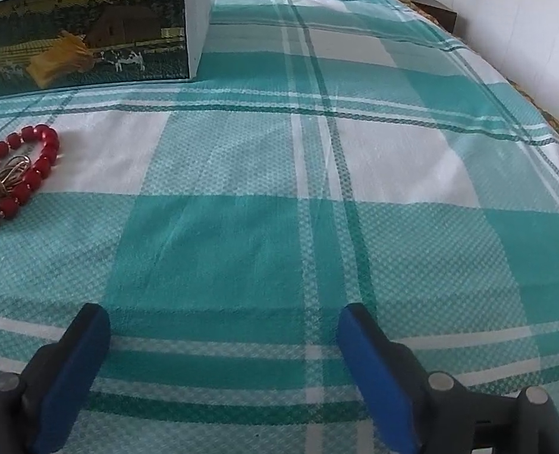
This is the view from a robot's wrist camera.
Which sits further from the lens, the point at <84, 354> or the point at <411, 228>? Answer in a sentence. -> Given the point at <411, 228> and the point at <84, 354>, the farther one from the lens is the point at <411, 228>.
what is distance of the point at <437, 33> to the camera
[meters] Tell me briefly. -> The depth of the point at <437, 33> is 0.388 m.
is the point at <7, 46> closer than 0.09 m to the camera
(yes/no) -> No
